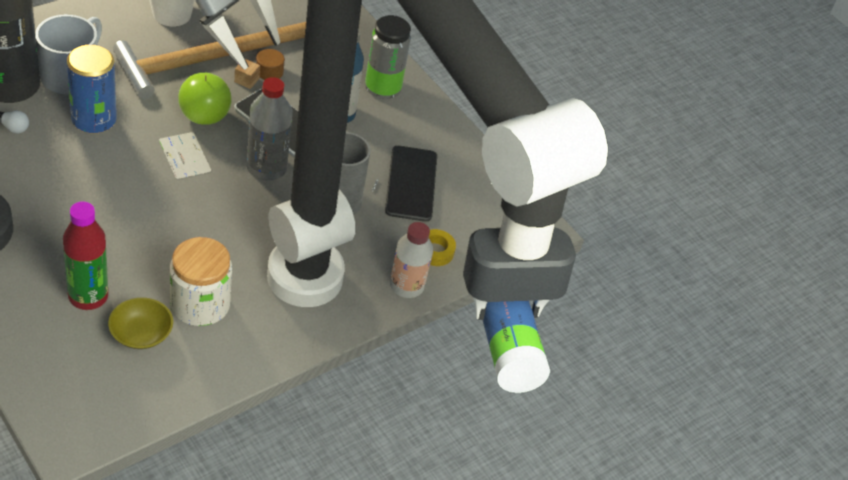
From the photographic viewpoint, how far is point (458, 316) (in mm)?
2767

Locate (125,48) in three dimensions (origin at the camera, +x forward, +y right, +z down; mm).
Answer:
(2028, -466, -299)

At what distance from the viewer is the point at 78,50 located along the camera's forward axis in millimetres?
1870

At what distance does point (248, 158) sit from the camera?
6.278 feet

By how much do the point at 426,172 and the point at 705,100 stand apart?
1.587 meters

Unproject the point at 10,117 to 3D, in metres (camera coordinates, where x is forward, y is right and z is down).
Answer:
(1.889, -0.601, -0.178)

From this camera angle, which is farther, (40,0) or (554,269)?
(40,0)

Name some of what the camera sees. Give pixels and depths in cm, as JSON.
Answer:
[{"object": "bottle", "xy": [515, 345], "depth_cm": 130.9}, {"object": "jar", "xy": [388, 57], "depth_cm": 200.6}]

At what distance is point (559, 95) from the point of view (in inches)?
129.46

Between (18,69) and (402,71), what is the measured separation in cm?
57.9

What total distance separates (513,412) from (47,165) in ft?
3.727

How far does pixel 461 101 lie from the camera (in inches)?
126.72

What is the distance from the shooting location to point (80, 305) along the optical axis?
1.714 m

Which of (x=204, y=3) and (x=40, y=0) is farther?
(x=40, y=0)

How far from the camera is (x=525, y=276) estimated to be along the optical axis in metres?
1.294

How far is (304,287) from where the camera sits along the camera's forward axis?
5.762ft

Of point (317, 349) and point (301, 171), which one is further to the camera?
point (317, 349)

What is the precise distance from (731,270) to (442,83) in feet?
2.791
